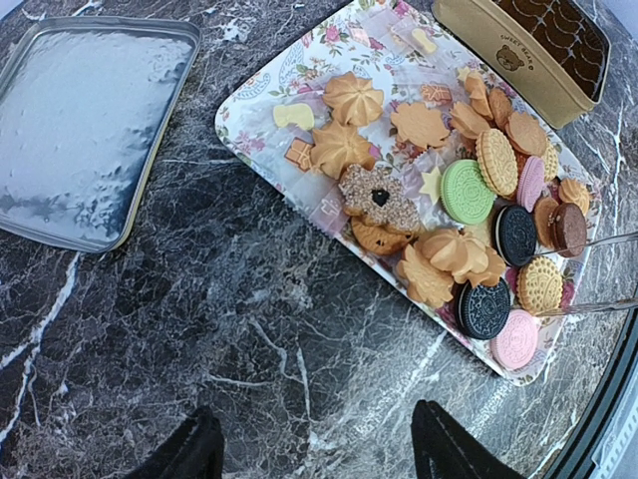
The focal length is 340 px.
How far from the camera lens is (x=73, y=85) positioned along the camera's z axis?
0.668 ft

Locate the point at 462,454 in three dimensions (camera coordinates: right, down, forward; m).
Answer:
(0.033, 0.047, 0.060)

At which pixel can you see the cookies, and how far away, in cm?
(468, 189), 20.8 cm

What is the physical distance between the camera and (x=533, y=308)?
0.21m

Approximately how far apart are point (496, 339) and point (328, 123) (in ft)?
0.62

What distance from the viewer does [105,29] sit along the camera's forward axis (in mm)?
217

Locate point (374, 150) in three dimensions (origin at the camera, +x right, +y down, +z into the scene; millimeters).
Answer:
(44, -62, 226)

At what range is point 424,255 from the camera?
0.659 feet

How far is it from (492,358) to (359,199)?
0.15 meters

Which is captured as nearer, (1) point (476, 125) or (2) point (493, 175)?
(2) point (493, 175)

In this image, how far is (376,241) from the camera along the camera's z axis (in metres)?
0.21

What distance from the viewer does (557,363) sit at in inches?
8.88

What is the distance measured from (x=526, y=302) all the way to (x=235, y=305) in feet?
0.68

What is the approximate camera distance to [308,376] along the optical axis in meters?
0.20

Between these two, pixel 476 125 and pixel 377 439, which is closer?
pixel 377 439

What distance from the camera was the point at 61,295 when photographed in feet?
0.59

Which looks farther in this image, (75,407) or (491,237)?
(491,237)

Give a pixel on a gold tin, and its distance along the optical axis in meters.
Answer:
[478,39], 0.256 meters

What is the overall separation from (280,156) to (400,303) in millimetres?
122

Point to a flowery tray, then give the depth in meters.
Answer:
(250,99), 0.216 meters
